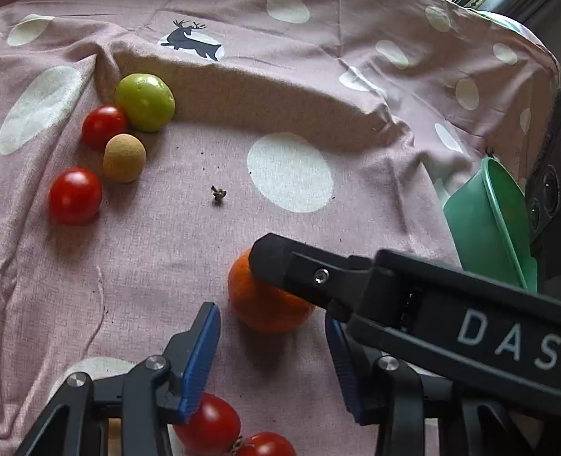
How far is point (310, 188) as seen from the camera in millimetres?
195

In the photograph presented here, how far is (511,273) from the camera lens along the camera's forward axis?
0.452 ft

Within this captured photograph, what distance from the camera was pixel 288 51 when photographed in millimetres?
276

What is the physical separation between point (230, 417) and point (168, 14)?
1.220ft

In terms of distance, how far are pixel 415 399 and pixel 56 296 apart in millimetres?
147

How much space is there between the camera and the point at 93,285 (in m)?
0.109

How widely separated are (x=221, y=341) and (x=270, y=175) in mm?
111

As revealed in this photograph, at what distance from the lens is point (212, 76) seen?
17.2cm

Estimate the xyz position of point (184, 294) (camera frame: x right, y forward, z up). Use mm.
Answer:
(-47, 127, -32)

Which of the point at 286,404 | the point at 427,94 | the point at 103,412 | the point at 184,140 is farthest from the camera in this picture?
the point at 427,94

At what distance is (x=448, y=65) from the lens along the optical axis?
16.51 inches

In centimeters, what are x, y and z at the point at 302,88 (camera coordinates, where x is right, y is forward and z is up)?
(1.7, 19.9, 10.9)

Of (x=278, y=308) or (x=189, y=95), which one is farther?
(x=189, y=95)

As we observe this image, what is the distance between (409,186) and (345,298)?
0.176 metres

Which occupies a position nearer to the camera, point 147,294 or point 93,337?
point 93,337

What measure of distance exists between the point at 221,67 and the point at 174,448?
228 millimetres

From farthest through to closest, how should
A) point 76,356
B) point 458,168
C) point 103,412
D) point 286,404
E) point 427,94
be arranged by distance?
point 427,94 > point 458,168 > point 286,404 > point 76,356 > point 103,412

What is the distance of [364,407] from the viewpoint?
0.060 meters

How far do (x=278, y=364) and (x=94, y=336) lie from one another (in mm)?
91

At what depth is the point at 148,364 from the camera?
0.071 metres

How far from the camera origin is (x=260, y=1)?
0.291 meters

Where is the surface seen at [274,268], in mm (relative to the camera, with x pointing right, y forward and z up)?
(-2, 99, -15)
